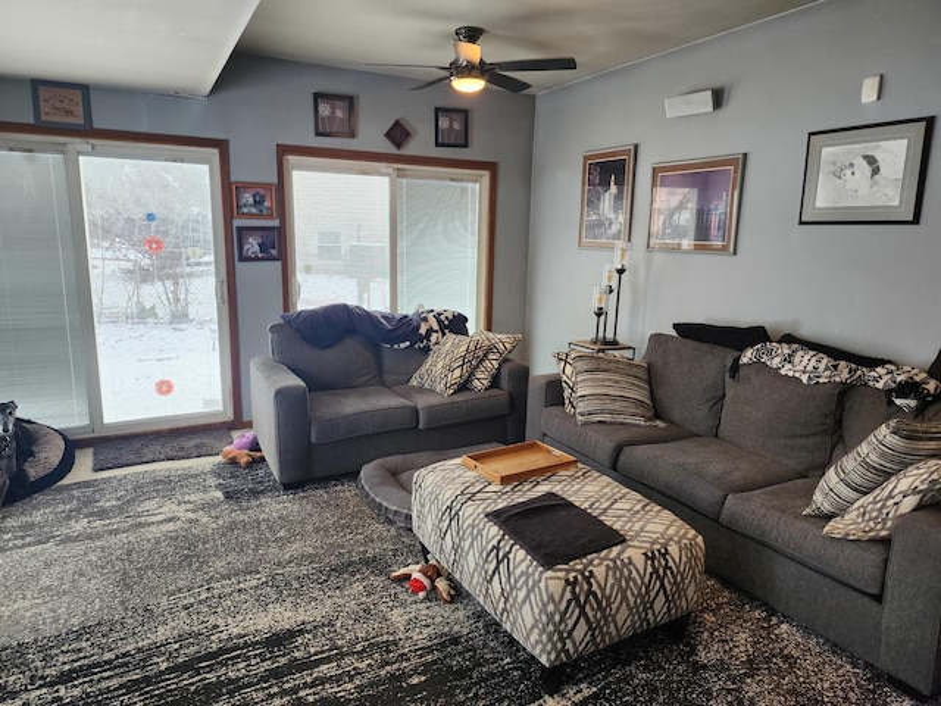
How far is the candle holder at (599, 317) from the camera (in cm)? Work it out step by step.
Edges: (600, 286), (597, 342)
Real span ~ 39.4 cm
Span in the image = sqrt((600 - 597)**2 + (342 - 286)**2) = 56 px
Focal length ~ 610 px
Depth = focal length * real span / span in the image = 610 * 39.4 / 56 = 429.2 cm
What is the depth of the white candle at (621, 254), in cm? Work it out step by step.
Edges: (622, 240), (620, 271)
Real span ~ 21.4 cm
Span in the image = sqrt((622 - 620)**2 + (271 - 240)**2) = 31 px
Depth = focal length * real span / span in the image = 610 * 21.4 / 31 = 421.1 cm
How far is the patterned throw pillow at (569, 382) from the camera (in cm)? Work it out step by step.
Edges: (576, 350), (567, 413)
Real span ~ 37.6 cm
Span in the image = sqrt((576 - 567)**2 + (413 - 350)**2) = 64 px
Depth = focal length * real span / span in the image = 610 * 37.6 / 64 = 358.4 cm
